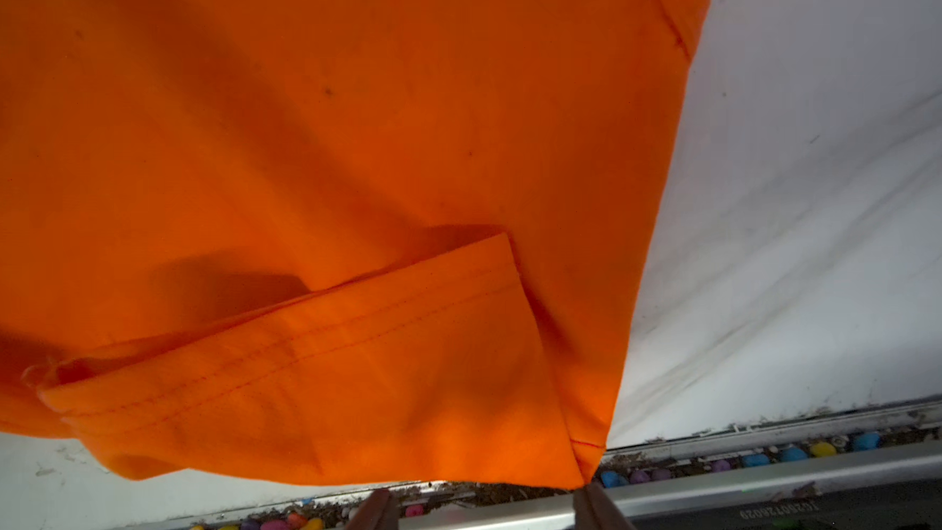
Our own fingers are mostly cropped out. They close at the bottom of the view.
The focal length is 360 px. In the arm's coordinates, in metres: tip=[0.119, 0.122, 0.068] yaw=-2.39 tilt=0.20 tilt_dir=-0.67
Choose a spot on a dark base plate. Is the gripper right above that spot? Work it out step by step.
Dark base plate: pixel (863, 505)
Going straight down, the gripper lands at: (489, 403)
Error right in the picture ≈ 0.171 m
Error up in the picture ≈ -0.050 m
Picture right, in the arm's axes = (cos(yaw), sin(yaw)) = (cos(-2.39), sin(-2.39)) = (-0.731, -0.683)
Picture up, in the arm's axes = (-sin(yaw), cos(yaw)) = (0.683, -0.731)
Move = error right × picture right + error up × picture up = 0.171 × (-0.731, -0.683) + (-0.050) × (0.683, -0.731) = (-0.159, -0.080) m
New position = tip + move = (0.119, 0.122) + (-0.159, -0.080) = (-0.040, 0.042) m
Length of the move = √((-0.159)² + (-0.080)²) = 0.178 m
Lined up (within 0.02 m)? 0.178 ≥ 0.02, so no
